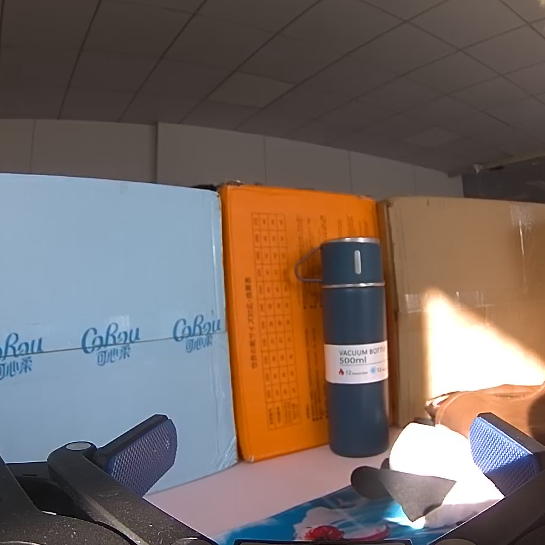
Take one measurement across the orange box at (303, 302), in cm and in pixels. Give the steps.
True size ~ 27.4 cm
Endpoints: (297, 189), (312, 446)
Size in pixels = sqrt((312 - 297)**2 + (446 - 189)**2) = 257 px
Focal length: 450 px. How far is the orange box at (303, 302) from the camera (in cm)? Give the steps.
Depth = focal length * true size / size in pixels = 450 * 27.4 / 257 = 48.0 cm
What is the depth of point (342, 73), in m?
3.065
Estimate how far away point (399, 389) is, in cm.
50.6
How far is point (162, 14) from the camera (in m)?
2.082
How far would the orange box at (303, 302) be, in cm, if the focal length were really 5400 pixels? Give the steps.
Depth = focal length * true size / size in pixels = 5400 * 27.4 / 257 = 575.7 cm
